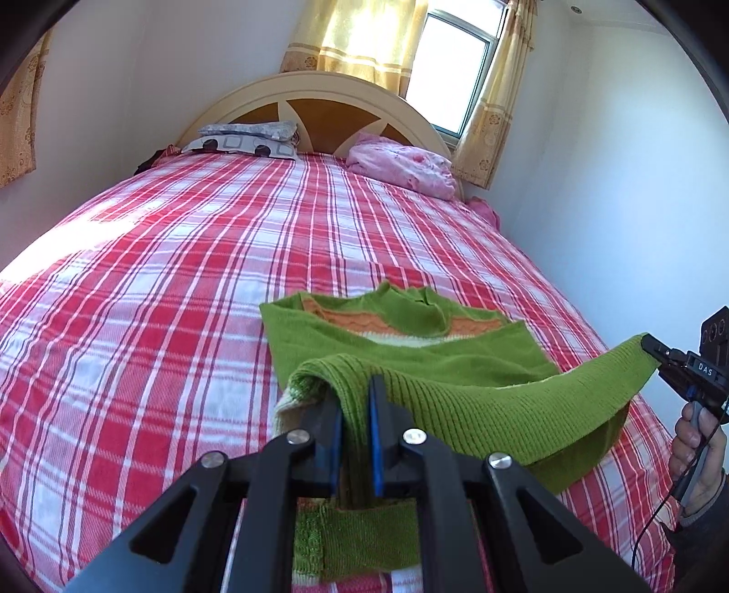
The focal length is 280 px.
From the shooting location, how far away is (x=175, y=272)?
342mm

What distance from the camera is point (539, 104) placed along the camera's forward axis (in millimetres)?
1335

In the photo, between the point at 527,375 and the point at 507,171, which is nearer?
the point at 527,375

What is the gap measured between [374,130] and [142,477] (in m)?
1.80

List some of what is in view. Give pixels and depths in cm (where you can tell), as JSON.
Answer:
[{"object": "patterned pillow", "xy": [246, 137], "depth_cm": 112.1}, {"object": "red plaid bed", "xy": [182, 283], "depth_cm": 33.1}, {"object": "hem", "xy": [501, 411], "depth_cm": 14.2}, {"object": "green knit sweater", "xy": [410, 347], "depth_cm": 32.8}, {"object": "wall", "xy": [615, 205]}, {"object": "headboard", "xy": [319, 105], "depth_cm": 130.1}]

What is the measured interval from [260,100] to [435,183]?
3.715 ft

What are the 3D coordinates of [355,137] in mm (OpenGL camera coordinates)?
(-7, 1046, -1449)

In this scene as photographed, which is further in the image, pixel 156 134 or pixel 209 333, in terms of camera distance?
pixel 156 134

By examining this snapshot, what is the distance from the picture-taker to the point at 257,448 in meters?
0.20

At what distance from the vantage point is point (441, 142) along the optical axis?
4.886ft

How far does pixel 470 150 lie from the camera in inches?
58.86

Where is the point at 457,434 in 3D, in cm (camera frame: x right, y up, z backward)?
(5.1, -6.2, -12.5)

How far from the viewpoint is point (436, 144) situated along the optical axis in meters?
1.50

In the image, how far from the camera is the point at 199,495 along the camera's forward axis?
51mm

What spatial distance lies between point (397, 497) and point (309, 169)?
1221mm

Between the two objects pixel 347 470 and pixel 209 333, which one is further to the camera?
pixel 209 333

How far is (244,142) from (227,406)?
135.1cm

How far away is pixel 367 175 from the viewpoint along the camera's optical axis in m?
1.22
